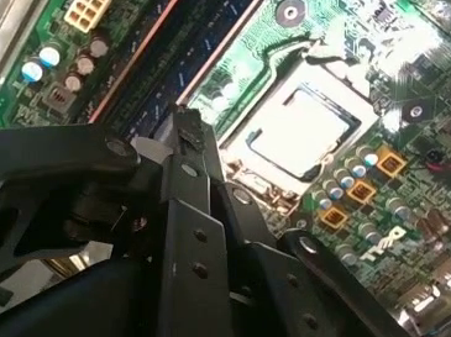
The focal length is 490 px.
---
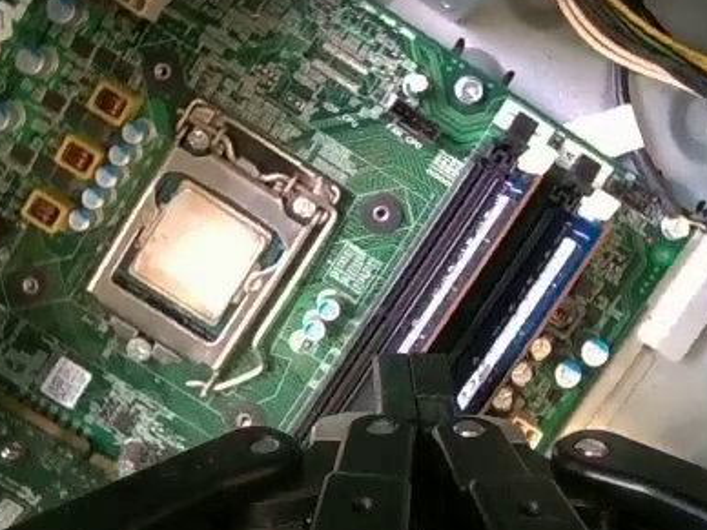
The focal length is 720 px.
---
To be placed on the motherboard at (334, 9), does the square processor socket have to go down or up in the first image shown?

up

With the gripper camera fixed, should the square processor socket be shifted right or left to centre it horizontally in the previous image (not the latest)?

left

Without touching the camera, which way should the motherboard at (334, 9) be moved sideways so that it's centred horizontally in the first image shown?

left

